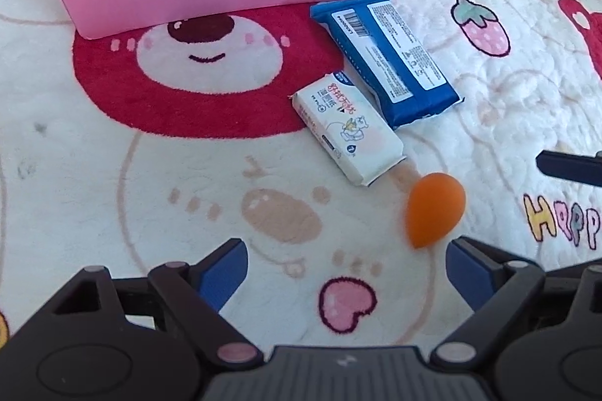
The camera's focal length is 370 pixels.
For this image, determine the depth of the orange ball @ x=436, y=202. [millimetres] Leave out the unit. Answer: 242
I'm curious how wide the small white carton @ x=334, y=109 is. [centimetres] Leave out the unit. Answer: 5
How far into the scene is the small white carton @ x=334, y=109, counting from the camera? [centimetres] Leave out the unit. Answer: 26
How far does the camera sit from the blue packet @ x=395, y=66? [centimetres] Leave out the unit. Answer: 29
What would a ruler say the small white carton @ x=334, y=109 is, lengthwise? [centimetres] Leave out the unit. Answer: 8
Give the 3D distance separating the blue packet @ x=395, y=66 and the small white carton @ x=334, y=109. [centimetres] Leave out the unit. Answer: 7
